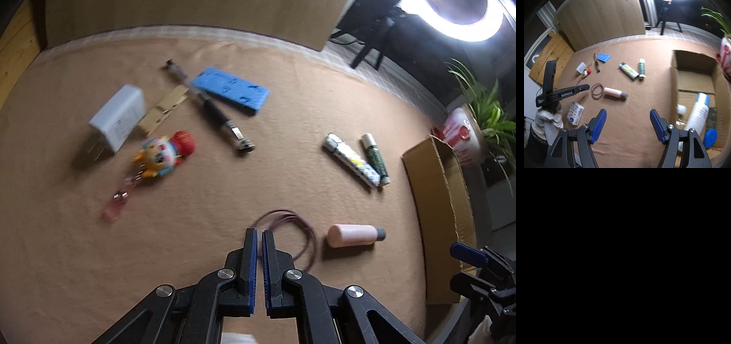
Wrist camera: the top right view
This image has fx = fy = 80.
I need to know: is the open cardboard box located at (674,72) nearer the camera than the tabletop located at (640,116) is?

Yes

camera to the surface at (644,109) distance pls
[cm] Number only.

19

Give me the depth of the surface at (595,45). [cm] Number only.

43

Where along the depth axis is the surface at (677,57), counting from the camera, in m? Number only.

0.18

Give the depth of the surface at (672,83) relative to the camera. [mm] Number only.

197

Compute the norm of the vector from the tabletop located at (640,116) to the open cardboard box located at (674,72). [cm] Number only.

13

